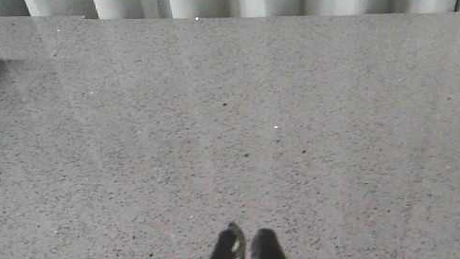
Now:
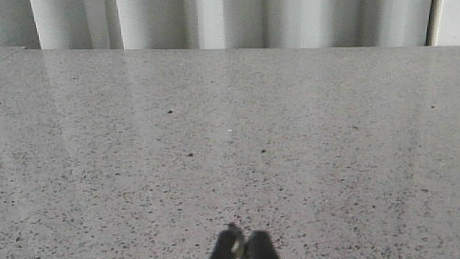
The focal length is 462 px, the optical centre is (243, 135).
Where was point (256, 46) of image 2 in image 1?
[295, 13]
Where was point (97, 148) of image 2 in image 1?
[173, 147]
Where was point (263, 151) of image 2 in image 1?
[304, 151]
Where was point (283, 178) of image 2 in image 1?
[320, 181]
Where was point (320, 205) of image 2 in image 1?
[348, 209]
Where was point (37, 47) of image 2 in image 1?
[95, 17]
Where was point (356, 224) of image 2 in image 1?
[374, 228]
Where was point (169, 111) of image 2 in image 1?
[224, 103]
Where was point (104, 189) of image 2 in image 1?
[185, 190]
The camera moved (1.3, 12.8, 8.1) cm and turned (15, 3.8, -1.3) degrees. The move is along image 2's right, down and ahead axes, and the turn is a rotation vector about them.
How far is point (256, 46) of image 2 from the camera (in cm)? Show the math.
In image 1: (295, 13)
Lens distortion: small
Corrected for the turn = (295, 13) rotated by (-15, -3.8, 1.3) degrees = (264, 138)
Disparity in y = 138 - 46 = 92 px
Pixels from centre = 138 - 135 = 3 px
Depth = (focal length * move down - pixels from centre * move ahead) / disparity = (462 * 12.8 - 3 * 8.1) / 92 = (5913.6 - 24.3) / 92 = 5889.3 / 92 = 64.0 cm
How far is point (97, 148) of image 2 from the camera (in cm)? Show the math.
In image 1: (173, 147)
Lens distortion: small
Corrected for the turn = (173, 147) rotated by (-15, -3.8, 1.3) degrees = (136, 271)
Disparity in y = 271 - 148 = 123 px
Pixels from centre = 271 - 135 = 136 px
Depth = (focal length * move down - pixels from centre * move ahead) / disparity = (462 * 12.8 - 136 * 8.1) / 123 = (5913.6 - 1101.6) / 123 = 4812 / 123 = 39.1 cm
